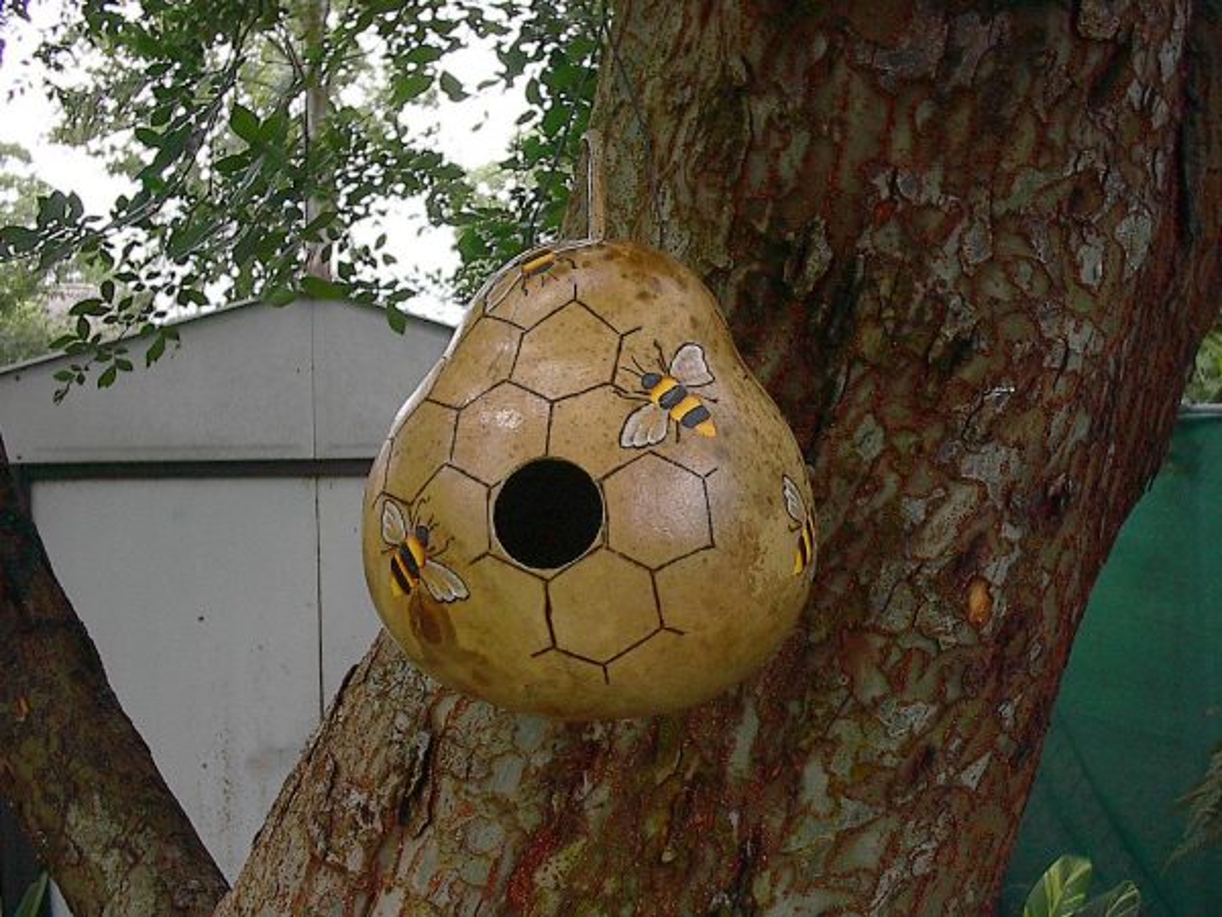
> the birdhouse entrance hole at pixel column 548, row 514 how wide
Approximately 4.8 centimeters.
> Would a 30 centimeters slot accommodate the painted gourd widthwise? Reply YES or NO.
YES.
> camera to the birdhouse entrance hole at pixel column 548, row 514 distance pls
Approximately 88.2 centimeters.
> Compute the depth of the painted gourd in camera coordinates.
Approximately 87.9 centimeters.
